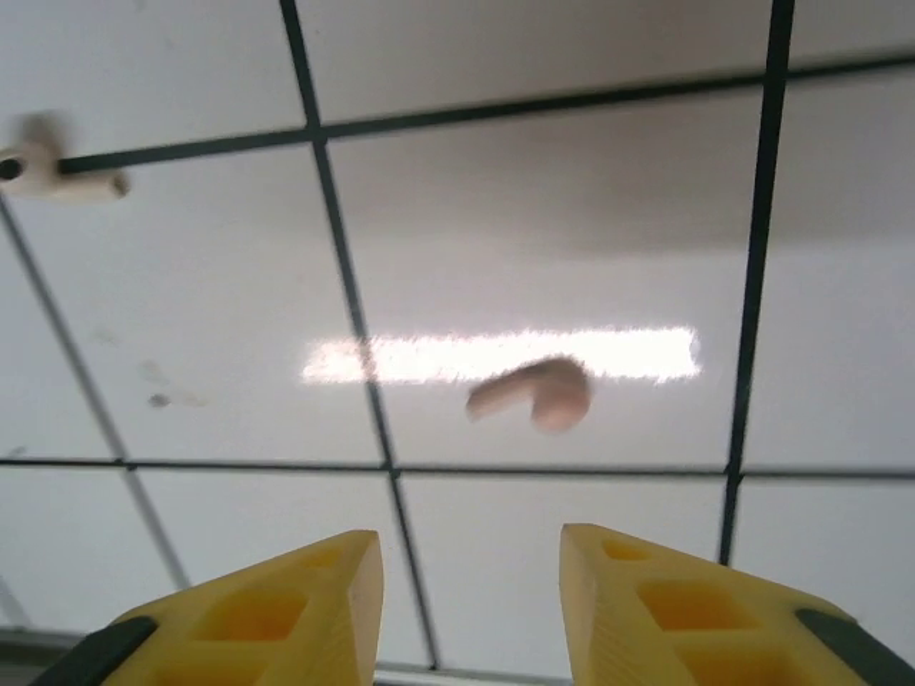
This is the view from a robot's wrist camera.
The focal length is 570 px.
Input: Picture a shutter sliding up over the image from the bottom. Which gets covered first: the earbud at <554, 382> or the glossy white tile at <278, 513>?
(A) the glossy white tile
(B) the earbud
Output: A
Input: If this shot were displayed mirrored, like a selfie preview, is the glossy white tile at <278, 513> on the right or left of the earbud at <554, 382>?
(A) right
(B) left
Output: A
Input: Does moving the glossy white tile at <278, 513> leftward, as the camera sees it, eat into the gap between it and the earbud at <554, 382>?
(A) yes
(B) no
Output: B
